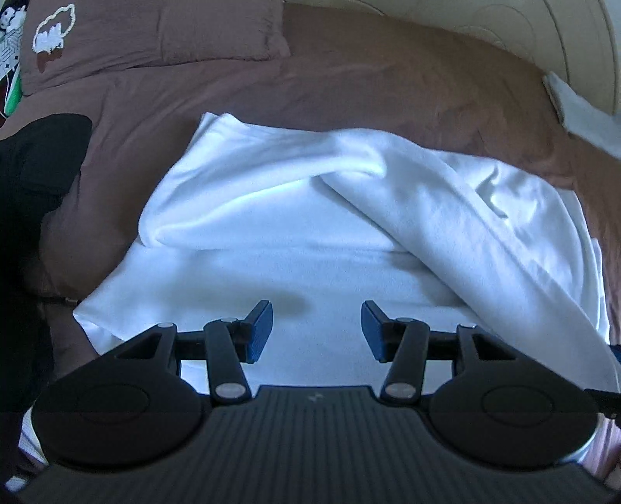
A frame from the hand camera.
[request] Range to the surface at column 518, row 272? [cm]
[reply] 19.4
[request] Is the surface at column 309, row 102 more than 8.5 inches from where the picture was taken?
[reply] yes
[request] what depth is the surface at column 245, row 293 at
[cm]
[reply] 20.3
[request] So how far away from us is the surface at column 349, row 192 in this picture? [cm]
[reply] 22.8
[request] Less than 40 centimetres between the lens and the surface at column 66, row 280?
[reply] yes
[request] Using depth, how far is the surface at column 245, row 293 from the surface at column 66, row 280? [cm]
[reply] 19.3
